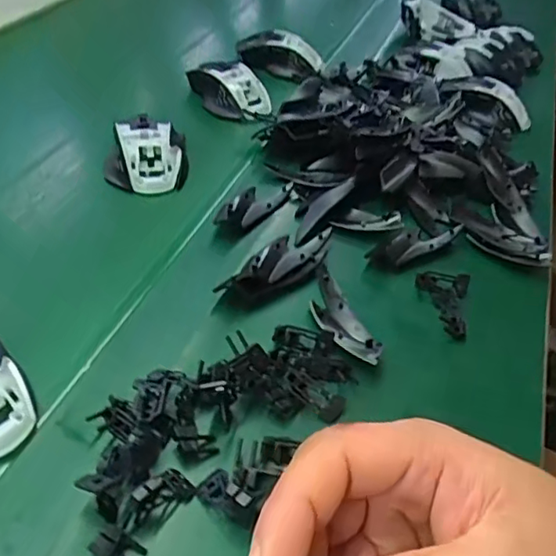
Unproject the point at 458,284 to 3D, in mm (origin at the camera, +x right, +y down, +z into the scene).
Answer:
(147, 5, 475)

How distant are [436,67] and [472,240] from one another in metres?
0.293

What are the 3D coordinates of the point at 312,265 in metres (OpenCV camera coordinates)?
(0.028, -0.010, 0.468)

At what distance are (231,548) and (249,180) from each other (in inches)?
12.74

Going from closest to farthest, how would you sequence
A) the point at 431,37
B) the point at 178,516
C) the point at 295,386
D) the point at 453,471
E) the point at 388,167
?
1. the point at 453,471
2. the point at 178,516
3. the point at 295,386
4. the point at 388,167
5. the point at 431,37

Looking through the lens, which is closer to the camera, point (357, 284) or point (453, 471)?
point (453, 471)

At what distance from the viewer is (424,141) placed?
0.572 m

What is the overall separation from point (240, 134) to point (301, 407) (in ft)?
1.165

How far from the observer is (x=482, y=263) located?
497 mm

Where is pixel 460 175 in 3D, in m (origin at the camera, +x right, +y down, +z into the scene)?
(0.176, -0.099, 0.561)

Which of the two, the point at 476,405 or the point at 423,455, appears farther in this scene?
the point at 476,405

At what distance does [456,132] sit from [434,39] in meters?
0.225

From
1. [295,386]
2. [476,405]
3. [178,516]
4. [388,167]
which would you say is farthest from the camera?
[388,167]

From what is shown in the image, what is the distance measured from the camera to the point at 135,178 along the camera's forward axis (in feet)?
1.717

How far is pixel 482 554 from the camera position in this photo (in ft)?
0.585

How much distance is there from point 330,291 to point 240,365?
4.51 inches

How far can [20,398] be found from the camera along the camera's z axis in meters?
0.353

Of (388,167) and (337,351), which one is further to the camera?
(388,167)

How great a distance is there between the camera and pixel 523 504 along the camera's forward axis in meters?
0.198

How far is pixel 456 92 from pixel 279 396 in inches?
18.01

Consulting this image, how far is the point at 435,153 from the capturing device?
0.563 meters

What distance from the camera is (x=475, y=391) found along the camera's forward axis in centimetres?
46.1

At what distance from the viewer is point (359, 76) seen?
0.732 meters
